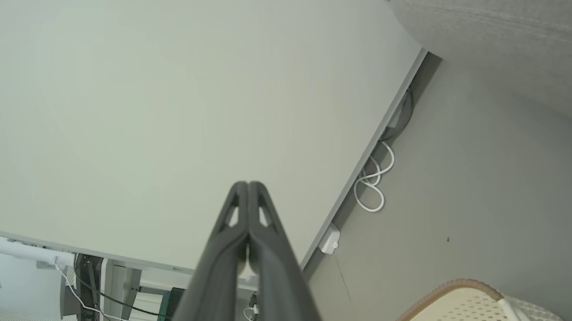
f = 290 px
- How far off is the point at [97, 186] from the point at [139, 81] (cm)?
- 33.8 cm
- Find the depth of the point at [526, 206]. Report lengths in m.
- 0.486 m
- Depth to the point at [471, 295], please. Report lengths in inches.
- 15.6 in
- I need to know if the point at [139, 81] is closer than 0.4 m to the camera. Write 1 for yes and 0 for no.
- 0
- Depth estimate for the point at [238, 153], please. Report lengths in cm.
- 76.1 cm
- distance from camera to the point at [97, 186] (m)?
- 0.733 m
